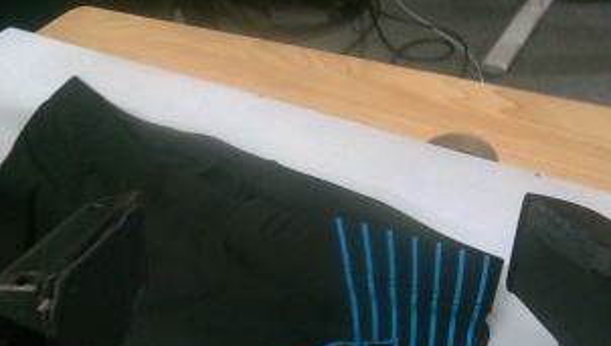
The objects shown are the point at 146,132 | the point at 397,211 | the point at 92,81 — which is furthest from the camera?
the point at 92,81

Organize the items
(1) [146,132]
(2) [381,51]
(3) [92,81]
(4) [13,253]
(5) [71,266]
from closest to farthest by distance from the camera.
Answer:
(5) [71,266] → (4) [13,253] → (1) [146,132] → (3) [92,81] → (2) [381,51]

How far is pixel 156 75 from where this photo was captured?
15.63 inches

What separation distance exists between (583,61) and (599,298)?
1.49 meters

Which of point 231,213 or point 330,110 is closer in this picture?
point 231,213

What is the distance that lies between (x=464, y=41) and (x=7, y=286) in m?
1.57

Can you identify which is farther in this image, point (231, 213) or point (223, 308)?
point (231, 213)

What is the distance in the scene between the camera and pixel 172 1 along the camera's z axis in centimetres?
152.3

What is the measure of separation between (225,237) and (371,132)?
0.400 ft

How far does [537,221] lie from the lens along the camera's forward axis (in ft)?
0.28

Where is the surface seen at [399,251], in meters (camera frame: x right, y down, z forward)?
(0.045, 0.038, 0.212)

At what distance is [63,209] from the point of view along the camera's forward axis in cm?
29.1

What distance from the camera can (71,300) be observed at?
61 millimetres

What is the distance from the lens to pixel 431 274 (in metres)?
0.21

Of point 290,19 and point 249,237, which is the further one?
point 290,19

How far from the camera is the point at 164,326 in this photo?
0.708 feet

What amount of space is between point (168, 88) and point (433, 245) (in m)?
0.27

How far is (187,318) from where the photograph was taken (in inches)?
8.54

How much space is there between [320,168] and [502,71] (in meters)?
1.20

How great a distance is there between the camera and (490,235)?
23.2 cm

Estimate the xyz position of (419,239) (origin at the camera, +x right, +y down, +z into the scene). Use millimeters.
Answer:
(54, 32, 212)

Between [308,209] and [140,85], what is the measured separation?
0.23 meters

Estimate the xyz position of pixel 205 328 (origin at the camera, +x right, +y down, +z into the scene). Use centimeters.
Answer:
(-4.9, 7.7, 21.2)
